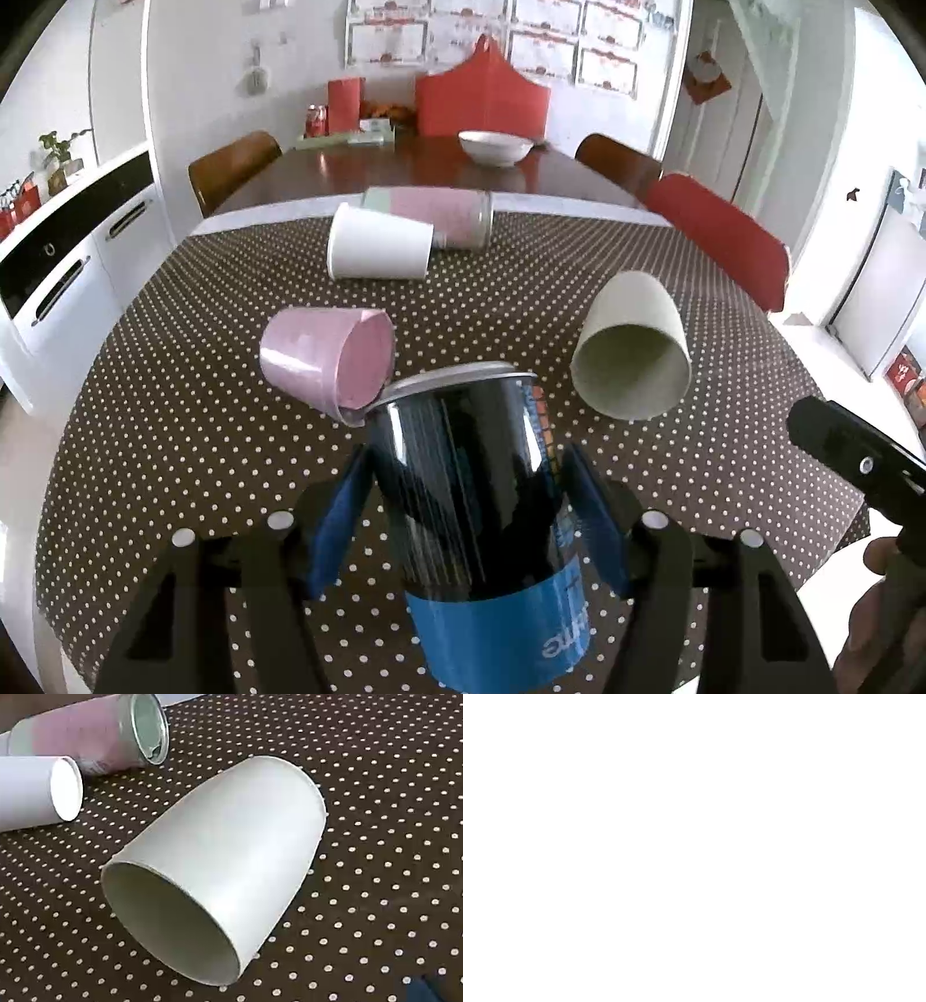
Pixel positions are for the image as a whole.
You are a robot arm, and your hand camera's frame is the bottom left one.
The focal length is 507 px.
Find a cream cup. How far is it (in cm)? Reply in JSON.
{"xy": [222, 876], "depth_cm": 20.4}
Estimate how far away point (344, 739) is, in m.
0.37
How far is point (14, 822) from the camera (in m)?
0.40
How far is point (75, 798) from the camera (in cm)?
41.1
